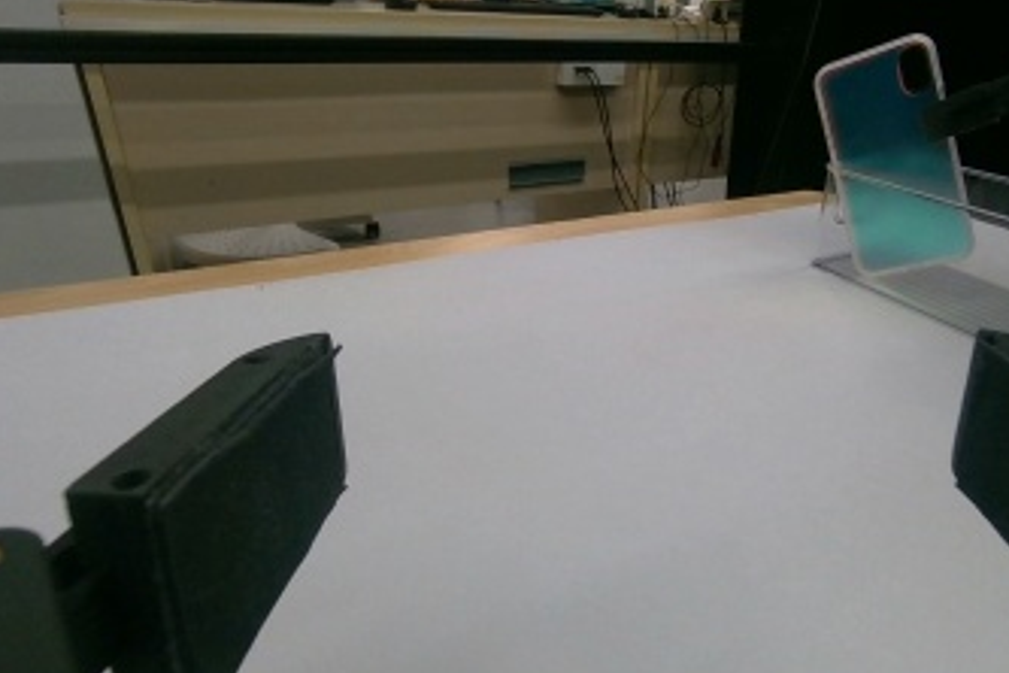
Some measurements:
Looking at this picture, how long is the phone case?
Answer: 5.6 inches
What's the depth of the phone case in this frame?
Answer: 16.9 inches
